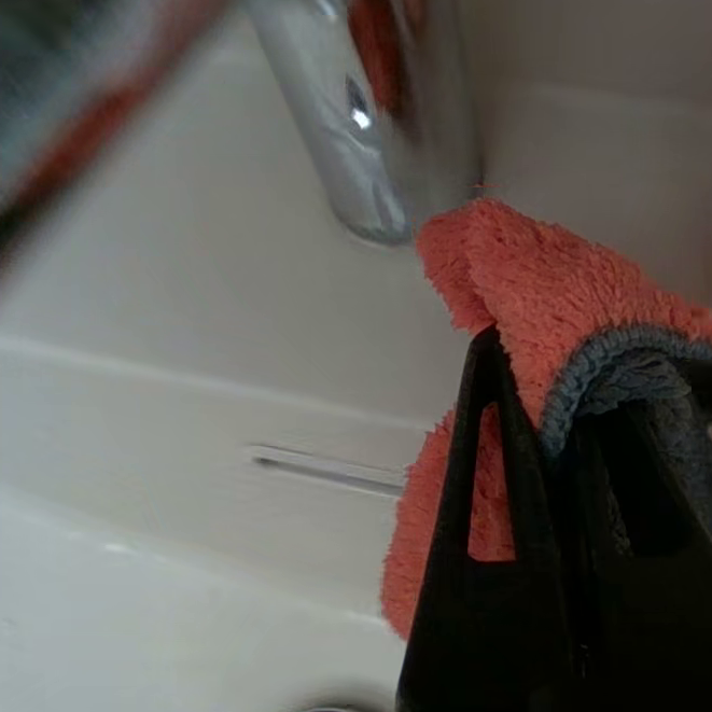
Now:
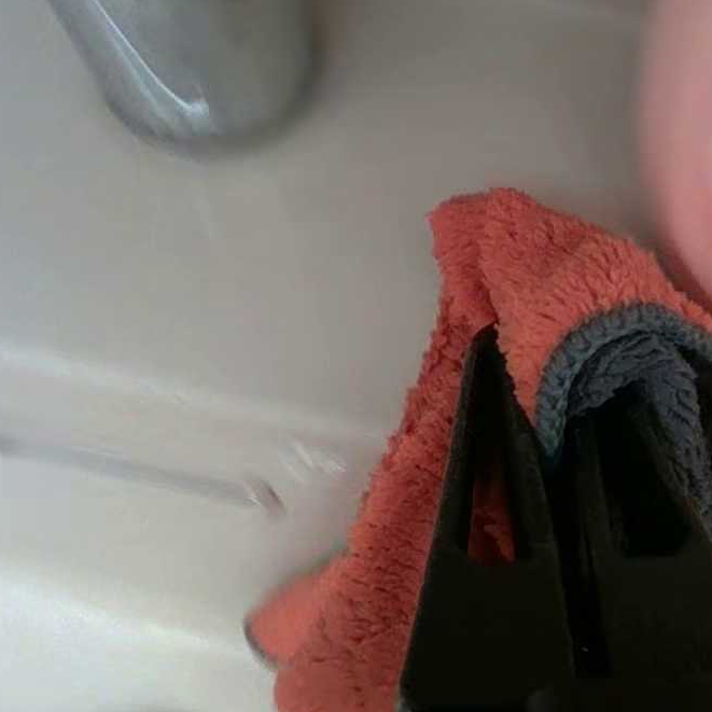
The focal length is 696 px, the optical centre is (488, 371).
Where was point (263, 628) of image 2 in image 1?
hidden
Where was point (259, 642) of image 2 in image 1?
hidden
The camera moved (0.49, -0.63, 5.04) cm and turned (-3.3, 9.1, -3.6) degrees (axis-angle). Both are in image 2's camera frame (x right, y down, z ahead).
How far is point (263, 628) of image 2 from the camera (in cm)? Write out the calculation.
In image 1: hidden, so can't triangulate
Depth by eye ~ 21.7 cm
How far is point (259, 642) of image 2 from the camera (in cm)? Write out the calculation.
In image 1: hidden, so can't triangulate
Depth by eye ~ 22.0 cm
